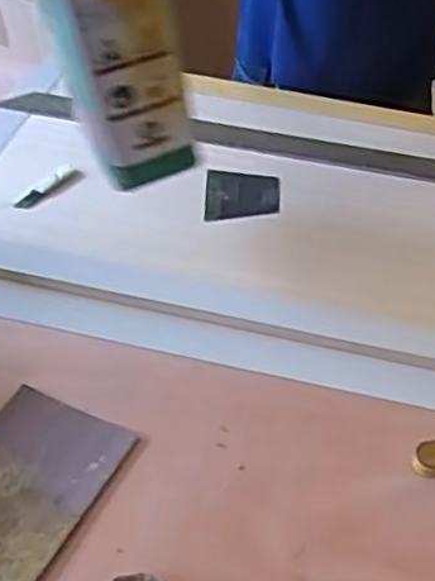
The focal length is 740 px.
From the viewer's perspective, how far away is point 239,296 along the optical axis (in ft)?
3.359

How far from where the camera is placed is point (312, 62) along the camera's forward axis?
123.4 cm

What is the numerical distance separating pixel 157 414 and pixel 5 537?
0.640 ft

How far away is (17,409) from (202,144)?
42.2 cm

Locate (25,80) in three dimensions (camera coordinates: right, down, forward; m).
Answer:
(-0.290, -0.317, 1.260)

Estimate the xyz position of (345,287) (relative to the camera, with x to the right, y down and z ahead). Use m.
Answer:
(0.186, -0.002, 1.062)

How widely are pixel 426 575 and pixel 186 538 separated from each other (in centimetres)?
23.5

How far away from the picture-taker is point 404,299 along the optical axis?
107.6 centimetres

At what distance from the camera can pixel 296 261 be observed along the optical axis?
1032 millimetres

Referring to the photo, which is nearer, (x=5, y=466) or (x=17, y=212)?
(x=5, y=466)

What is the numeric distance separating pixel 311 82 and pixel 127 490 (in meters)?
0.776

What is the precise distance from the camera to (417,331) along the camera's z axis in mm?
1083

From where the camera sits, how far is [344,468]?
743mm

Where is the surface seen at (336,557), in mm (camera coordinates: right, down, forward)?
(115, 258, 681)

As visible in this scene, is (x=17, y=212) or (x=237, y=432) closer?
(x=237, y=432)

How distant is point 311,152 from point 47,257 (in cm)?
40.8

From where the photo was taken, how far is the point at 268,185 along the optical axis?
1036mm

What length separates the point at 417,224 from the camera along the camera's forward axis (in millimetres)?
1061

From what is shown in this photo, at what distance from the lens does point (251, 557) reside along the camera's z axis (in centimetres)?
69.0

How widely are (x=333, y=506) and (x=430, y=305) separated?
0.460m
